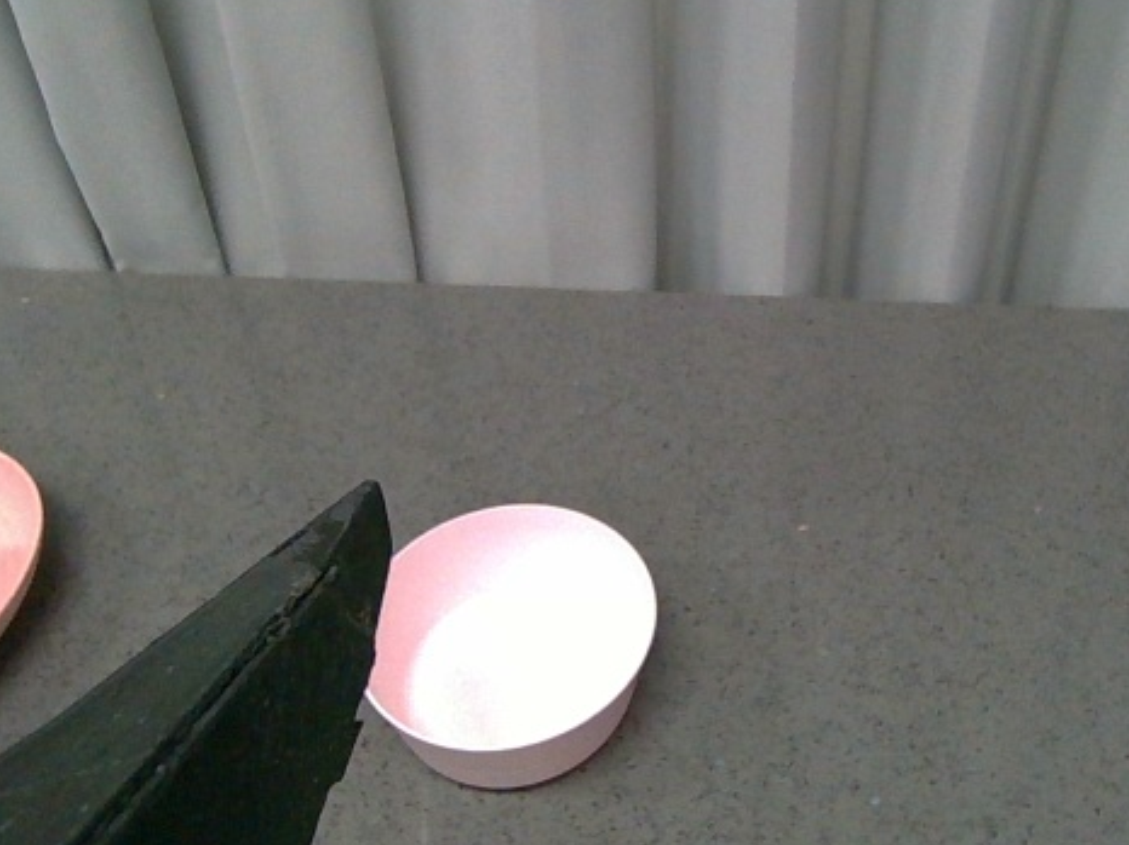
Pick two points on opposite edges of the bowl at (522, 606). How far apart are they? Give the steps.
Actual size: about 12.1 cm
Edges: (480, 785), (543, 504)
Size in the image = sqrt((543 - 480)^2 + (785 - 504)^2) = 288 px
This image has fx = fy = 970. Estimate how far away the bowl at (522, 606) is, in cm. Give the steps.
Depth = focal length * actual size / size in the image = 970 * 12.1 / 288 = 40.8 cm
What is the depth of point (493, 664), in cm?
42.6
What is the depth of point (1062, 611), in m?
0.45
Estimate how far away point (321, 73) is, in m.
0.61
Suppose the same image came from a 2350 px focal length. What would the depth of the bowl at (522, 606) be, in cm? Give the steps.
Depth = focal length * actual size / size in the image = 2350 * 12.1 / 288 = 98.7 cm
